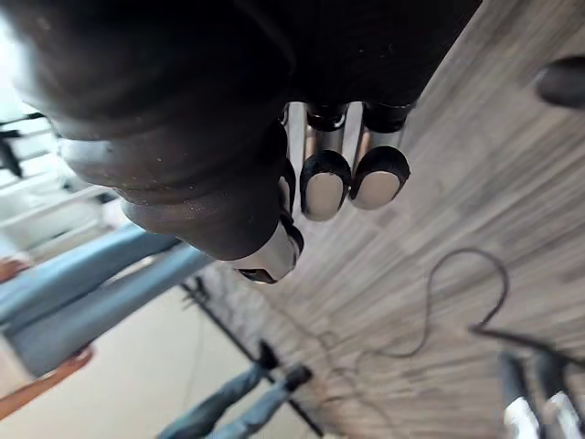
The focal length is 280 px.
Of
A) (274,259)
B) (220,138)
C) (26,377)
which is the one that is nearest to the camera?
(220,138)

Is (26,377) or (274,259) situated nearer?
(274,259)

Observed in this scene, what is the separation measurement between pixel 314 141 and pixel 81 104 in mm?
79

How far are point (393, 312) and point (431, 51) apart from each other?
0.84m

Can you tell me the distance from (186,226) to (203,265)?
1.34 m

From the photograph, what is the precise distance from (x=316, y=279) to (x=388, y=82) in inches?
35.64

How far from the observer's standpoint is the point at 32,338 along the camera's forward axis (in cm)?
97.9

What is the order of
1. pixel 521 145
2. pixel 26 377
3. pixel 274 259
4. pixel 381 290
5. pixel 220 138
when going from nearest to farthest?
pixel 220 138 < pixel 274 259 < pixel 521 145 < pixel 381 290 < pixel 26 377

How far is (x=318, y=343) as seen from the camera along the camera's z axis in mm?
1141

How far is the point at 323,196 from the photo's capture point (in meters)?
0.10

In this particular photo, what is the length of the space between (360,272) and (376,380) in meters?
0.48

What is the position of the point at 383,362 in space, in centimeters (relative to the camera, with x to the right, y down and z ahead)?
(33.5, 45.0, 92.7)

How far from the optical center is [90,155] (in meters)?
0.06

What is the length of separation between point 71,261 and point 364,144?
1.28m

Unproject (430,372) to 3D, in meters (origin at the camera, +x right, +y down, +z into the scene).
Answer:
(0.436, 0.426, 0.813)

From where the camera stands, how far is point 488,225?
0.53 meters

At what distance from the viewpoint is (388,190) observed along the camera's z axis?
0.11m

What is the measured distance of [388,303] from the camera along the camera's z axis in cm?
79.3

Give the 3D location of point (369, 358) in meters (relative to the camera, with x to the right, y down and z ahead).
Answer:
(0.301, 0.457, 0.967)

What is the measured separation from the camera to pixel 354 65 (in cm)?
6.4

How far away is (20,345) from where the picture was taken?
961 millimetres

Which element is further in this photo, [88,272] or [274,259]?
[88,272]
